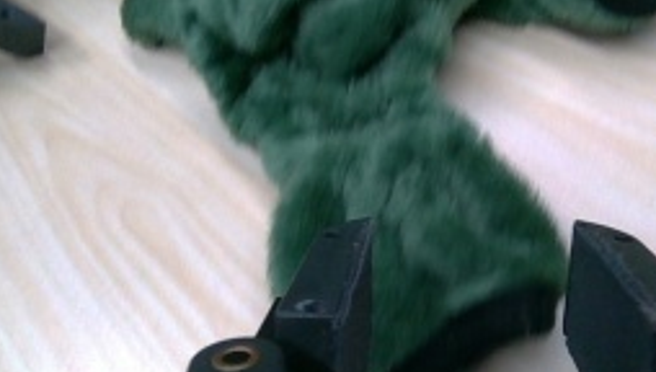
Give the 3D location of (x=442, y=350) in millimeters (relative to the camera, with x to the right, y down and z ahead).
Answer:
(26, 37, 121)

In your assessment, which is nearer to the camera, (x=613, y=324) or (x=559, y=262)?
(x=613, y=324)

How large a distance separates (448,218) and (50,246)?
0.131m

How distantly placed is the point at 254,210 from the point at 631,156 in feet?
0.382

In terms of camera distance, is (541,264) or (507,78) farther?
(507,78)

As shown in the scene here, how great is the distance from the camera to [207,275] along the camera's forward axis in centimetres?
17.1

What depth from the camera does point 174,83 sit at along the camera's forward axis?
223 millimetres

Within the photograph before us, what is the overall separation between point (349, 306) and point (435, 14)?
0.128m

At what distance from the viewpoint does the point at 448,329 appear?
0.119 m

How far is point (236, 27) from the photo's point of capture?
176 millimetres

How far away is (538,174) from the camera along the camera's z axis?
163 millimetres

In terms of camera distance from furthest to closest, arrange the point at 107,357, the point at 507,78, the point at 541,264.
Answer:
1. the point at 507,78
2. the point at 107,357
3. the point at 541,264

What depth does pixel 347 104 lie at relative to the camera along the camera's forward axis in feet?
0.569

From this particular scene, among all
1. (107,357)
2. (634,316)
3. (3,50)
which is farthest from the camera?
(3,50)

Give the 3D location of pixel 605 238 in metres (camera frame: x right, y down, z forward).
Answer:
(0.045, 0.008, 0.085)

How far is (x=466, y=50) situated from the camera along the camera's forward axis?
19.8 cm

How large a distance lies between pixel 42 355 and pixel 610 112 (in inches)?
7.26

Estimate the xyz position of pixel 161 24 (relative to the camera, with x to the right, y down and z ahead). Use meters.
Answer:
(-0.058, -0.058, 0.217)

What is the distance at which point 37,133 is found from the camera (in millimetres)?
226

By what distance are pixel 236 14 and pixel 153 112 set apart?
0.060 m

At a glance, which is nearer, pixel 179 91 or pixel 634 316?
pixel 634 316

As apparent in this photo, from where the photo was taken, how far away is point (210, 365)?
68 millimetres

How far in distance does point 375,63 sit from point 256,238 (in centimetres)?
6.5
